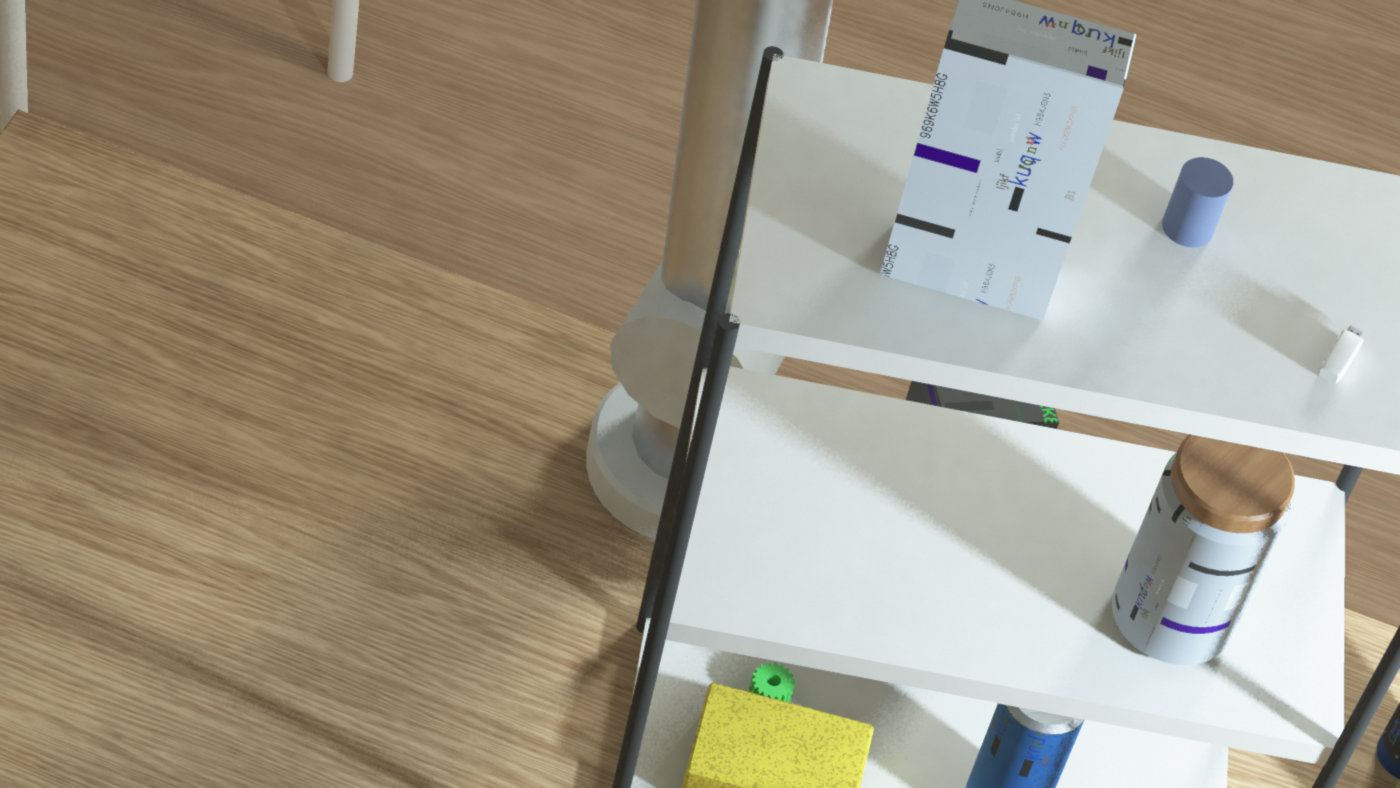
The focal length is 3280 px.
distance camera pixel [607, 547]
7.3 ft
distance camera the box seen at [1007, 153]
5.2 ft
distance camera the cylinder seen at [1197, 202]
5.5 ft
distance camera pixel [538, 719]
6.9 ft
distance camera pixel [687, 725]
6.9 ft
